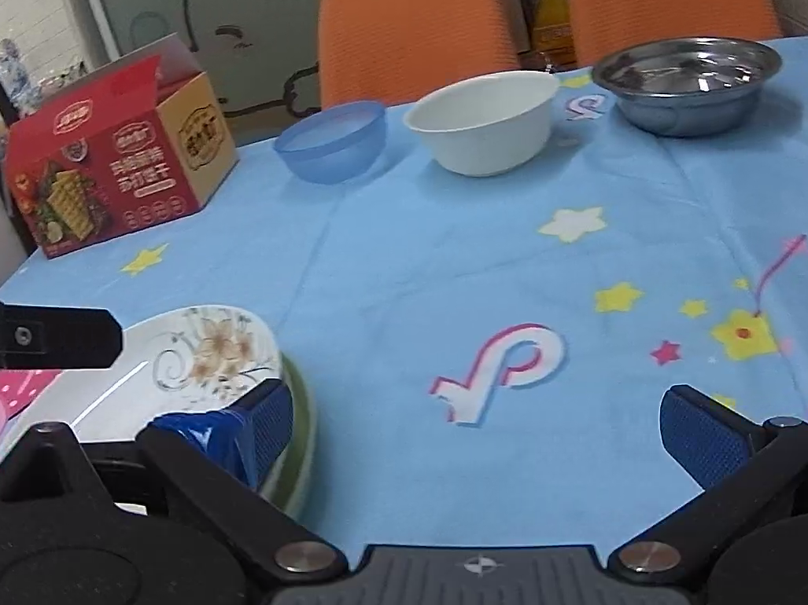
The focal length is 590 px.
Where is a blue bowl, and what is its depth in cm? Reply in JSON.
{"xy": [332, 145], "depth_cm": 43.6}
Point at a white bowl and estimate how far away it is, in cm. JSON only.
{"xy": [503, 128], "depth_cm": 37.6}
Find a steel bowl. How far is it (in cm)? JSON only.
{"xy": [655, 100], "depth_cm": 36.7}
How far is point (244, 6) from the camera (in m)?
1.463
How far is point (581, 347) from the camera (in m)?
0.252
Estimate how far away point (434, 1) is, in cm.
93.9
